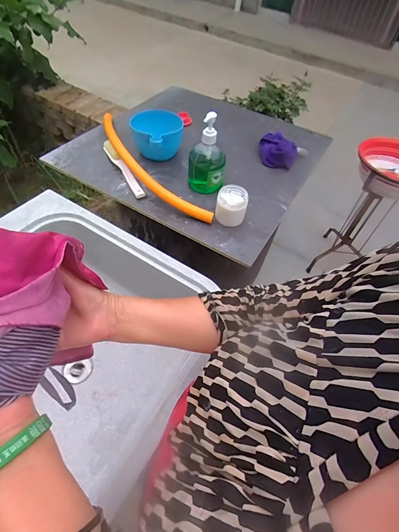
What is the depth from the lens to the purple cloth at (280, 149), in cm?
79.9
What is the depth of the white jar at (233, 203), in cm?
61.8
